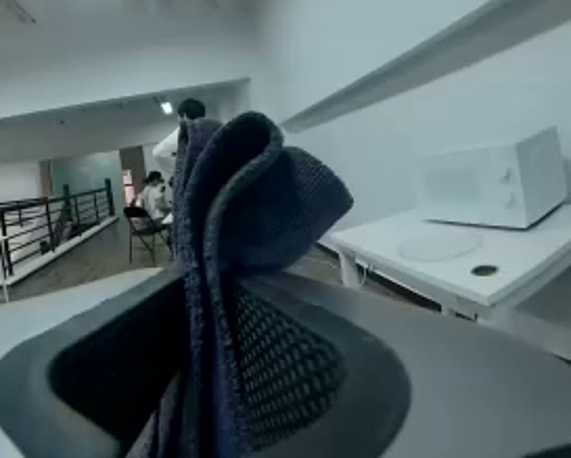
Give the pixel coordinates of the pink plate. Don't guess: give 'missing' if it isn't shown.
missing
Range to point (80,3)? Answer in a sentence.
I'd say 8.3 feet.
